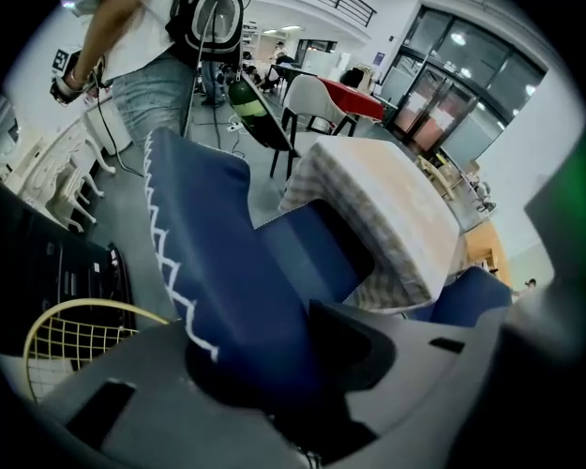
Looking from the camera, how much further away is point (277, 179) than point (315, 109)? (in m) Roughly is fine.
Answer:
Roughly 0.42 m
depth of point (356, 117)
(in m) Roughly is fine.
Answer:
Roughly 1.47 m
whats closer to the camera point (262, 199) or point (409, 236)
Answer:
Point (409, 236)
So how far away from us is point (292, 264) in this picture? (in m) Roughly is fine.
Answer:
Roughly 0.45 m
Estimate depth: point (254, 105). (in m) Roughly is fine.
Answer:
Roughly 0.34 m
